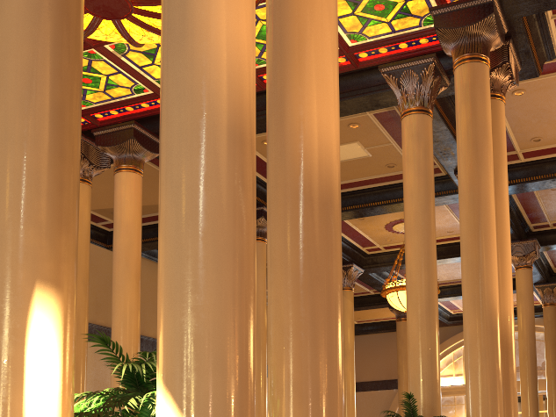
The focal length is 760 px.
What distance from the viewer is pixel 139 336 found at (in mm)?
9963

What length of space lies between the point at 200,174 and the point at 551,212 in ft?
42.7

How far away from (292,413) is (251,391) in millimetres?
667

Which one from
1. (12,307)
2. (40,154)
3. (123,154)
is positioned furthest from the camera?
(123,154)

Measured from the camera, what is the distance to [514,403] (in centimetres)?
741

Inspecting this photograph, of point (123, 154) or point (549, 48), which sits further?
point (123, 154)

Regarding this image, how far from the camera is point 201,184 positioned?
9.18 ft

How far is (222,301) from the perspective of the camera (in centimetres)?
267

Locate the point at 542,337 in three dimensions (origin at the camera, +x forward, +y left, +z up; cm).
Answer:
(2282, -821, -386)

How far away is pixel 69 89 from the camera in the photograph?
3432mm

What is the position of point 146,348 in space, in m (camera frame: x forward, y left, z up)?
(16.32, 2.76, -2.94)

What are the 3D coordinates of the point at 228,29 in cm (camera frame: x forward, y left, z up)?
(301, 18, 63)

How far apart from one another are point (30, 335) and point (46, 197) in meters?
0.55

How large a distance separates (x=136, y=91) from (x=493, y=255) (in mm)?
5286

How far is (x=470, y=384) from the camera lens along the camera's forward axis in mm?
6816

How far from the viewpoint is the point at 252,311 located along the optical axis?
9.07 feet

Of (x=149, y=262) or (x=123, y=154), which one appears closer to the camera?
(x=123, y=154)

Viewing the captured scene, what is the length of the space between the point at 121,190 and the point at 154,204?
3885mm

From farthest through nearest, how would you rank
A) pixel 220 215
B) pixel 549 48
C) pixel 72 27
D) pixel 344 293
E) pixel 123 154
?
pixel 344 293, pixel 123 154, pixel 549 48, pixel 72 27, pixel 220 215

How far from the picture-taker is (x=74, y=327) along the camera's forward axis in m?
3.19

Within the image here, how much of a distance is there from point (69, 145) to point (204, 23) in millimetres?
792

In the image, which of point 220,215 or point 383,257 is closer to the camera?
point 220,215

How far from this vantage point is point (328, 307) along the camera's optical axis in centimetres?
343
